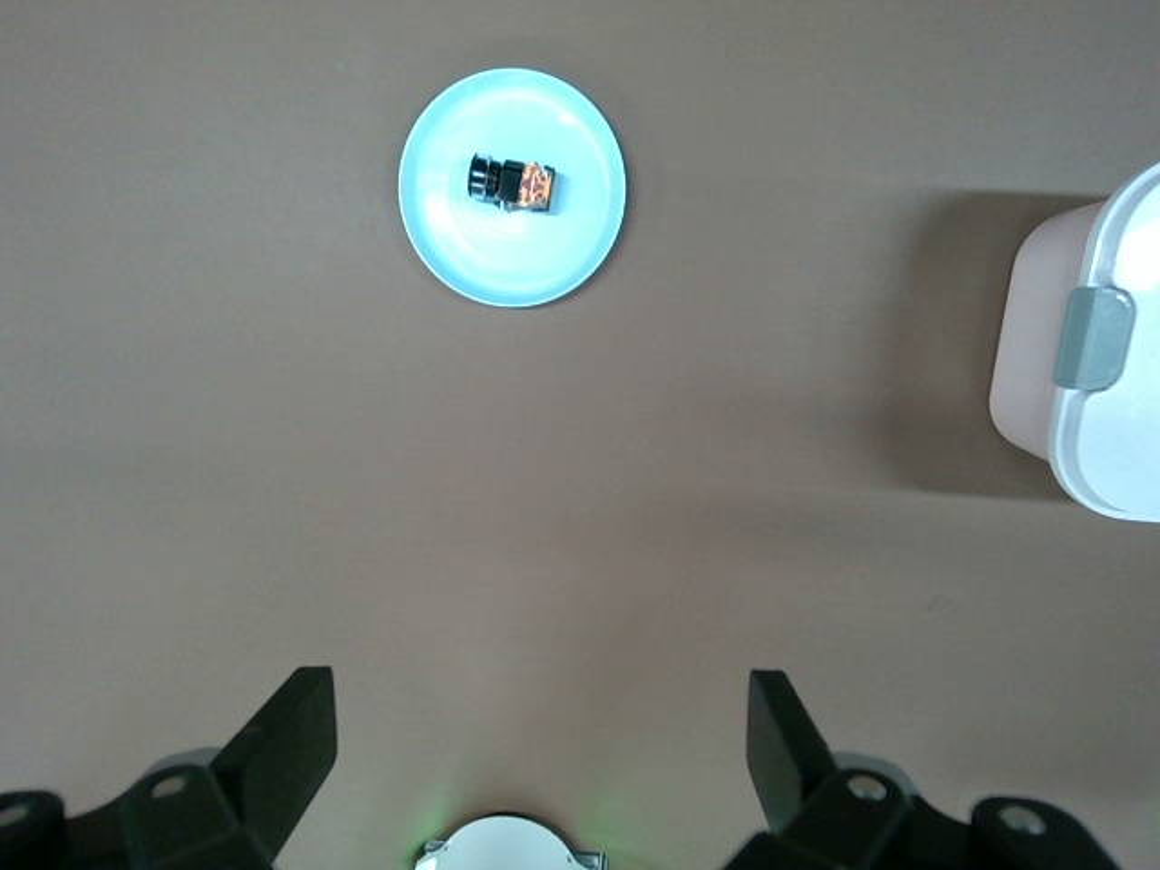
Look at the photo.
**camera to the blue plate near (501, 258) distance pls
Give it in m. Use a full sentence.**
Looking through the camera, the blue plate near (501, 258) is about 0.590 meters away.

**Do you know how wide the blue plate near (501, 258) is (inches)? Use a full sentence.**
Measured across, the blue plate near (501, 258) comes to 7.3 inches.

